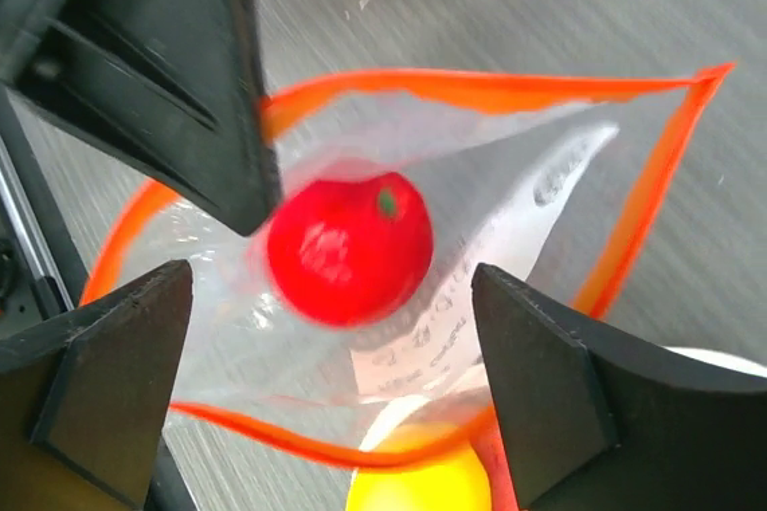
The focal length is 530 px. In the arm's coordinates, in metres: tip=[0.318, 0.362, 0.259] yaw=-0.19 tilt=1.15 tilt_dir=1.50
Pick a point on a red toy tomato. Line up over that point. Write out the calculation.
Red toy tomato: pixel (348, 247)
Spot straight below the gripper: (382, 301)
Gap right in the picture ≈ -0.011 m
Gap up in the picture ≈ 0.021 m
Picture right, in the arm's axes = (cos(yaw), sin(yaw)) = (cos(-0.19), sin(-0.19)) = (0.982, -0.189)
Picture up, in the arm's axes = (-sin(yaw), cos(yaw)) = (0.189, 0.982)
Move = gap right · picture right + gap up · picture up = -0.011 · (0.982, -0.189) + 0.021 · (0.189, 0.982) = (-0.007, 0.023) m
New position = tip + move = (0.318, 0.362) + (-0.007, 0.023) = (0.311, 0.385) m
Distance to move = √((-0.007)² + 0.023²) = 0.024 m
Lined up already (within 0.02 m)? 0.024 ≥ 0.02, so no
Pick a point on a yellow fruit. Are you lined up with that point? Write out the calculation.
Yellow fruit: pixel (425, 498)
Spot straight below the gripper: (382, 301)
Gap right in the picture ≈ 0.011 m
Gap up in the picture ≈ -0.084 m
Picture right, in the arm's axes = (cos(yaw), sin(yaw)) = (cos(-0.19), sin(-0.19)) = (0.982, -0.189)
Picture up, in the arm's axes = (-sin(yaw), cos(yaw)) = (0.189, 0.982)
Move = gap right · picture right + gap up · picture up = 0.011 · (0.982, -0.189) + (-0.084) · (0.189, 0.982) = (-0.005, -0.085) m
New position = tip + move = (0.318, 0.362) + (-0.005, -0.085) = (0.313, 0.277) m
Distance to move = √((-0.005)² + (-0.085)²) = 0.085 m
Lined up (within 0.02 m)? 0.085 ≥ 0.02, so no
